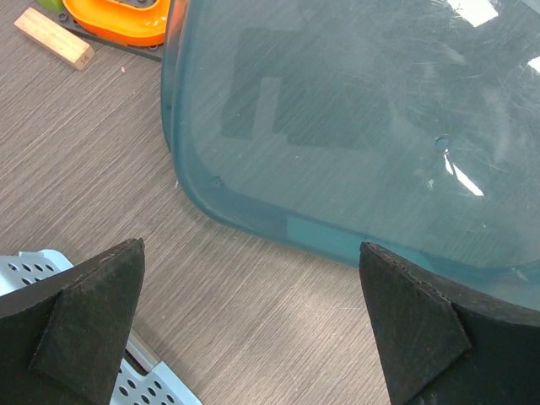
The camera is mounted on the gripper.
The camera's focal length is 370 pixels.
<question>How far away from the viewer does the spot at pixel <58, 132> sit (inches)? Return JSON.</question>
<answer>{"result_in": 13.3}</answer>
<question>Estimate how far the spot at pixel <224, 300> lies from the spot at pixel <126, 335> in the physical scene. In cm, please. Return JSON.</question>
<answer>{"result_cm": 19.2}</answer>
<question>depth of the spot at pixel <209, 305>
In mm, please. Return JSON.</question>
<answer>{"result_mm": 314}</answer>
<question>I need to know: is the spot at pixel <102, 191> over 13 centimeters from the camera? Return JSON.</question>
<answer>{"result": true}</answer>
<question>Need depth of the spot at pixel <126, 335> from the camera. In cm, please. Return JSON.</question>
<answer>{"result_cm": 12.8}</answer>
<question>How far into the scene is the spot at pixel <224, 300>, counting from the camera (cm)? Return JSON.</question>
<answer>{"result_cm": 31.6}</answer>
